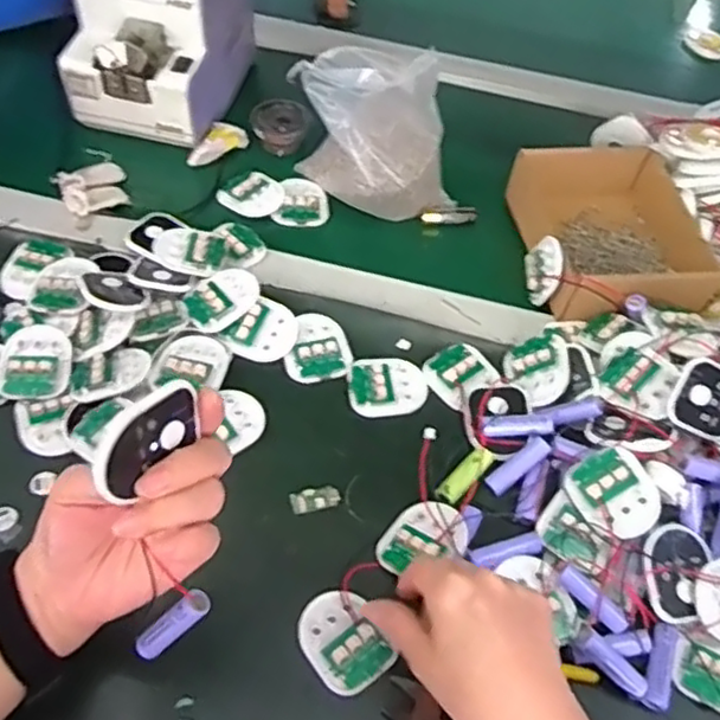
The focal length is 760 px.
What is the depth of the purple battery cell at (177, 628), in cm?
39.5
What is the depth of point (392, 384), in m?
0.568
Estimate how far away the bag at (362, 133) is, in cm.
64.6
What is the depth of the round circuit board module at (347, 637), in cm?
45.3
